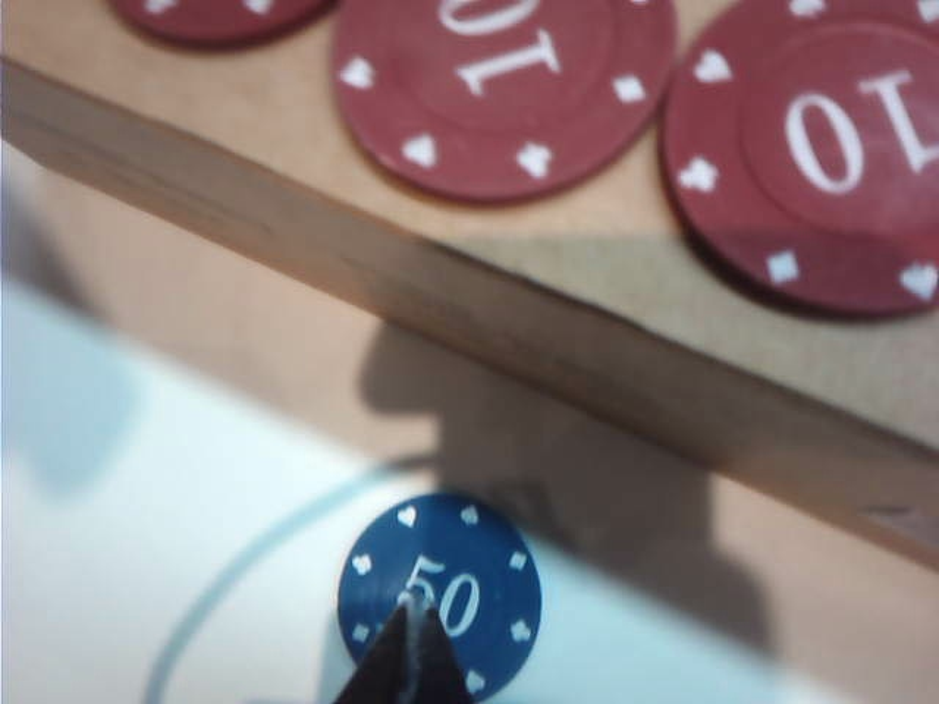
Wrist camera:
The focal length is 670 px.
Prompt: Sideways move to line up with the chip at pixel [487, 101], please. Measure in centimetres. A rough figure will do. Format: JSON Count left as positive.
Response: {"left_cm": -1}

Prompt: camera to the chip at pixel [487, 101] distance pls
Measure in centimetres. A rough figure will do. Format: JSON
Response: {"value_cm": 7}

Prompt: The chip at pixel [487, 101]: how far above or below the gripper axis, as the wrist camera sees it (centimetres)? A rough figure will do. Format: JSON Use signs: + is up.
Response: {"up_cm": 7}

